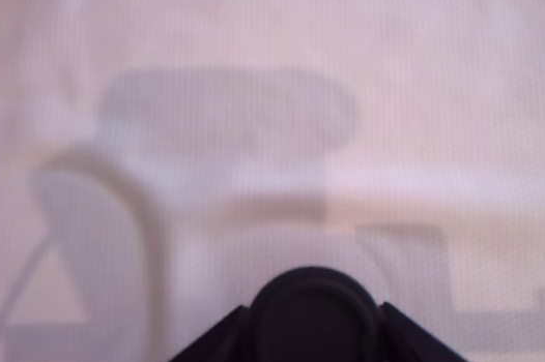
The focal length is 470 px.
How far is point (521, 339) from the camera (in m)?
0.157
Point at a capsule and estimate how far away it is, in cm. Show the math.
Pixel: (316, 341)
Edges: (248, 342), (383, 342)
Size in pixels = 383 − 248 = 135 px
Real size ≈ 3.2 cm
Depth = focal length × real size / size in pixels = 470 × 3.2 / 135 = 11.1 cm
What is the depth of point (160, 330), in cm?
15.7
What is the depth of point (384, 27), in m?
0.182
